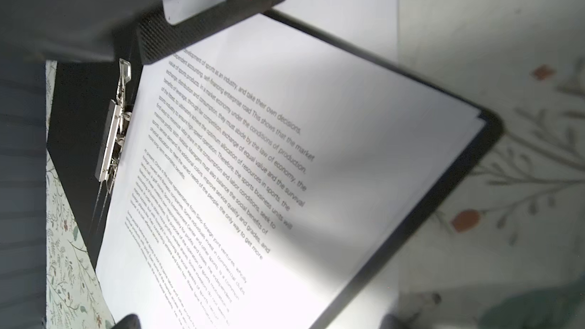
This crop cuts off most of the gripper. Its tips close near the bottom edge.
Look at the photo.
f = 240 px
Q: To get my fingers lined up with the metal clip located at (112,132), which way and how far do I move sideways? Answer in a sentence.
A: To line the gripper up with the metal clip located at (112,132), it needs to move 13.9 centimeters to the left.
Q: In the wrist-mounted camera's picture, how far above or below the tool's aim does the metal clip located at (112,132) appear? Answer in a sentence.
A: On the wrist cam picture, the metal clip located at (112,132) is away from where the fingers aim, vertically, by 3.2 centimeters up.
Q: What is the depth value of the metal clip located at (112,132)? Answer in a sentence.
A: From the lens, the metal clip located at (112,132) is about 22.9 centimeters away.
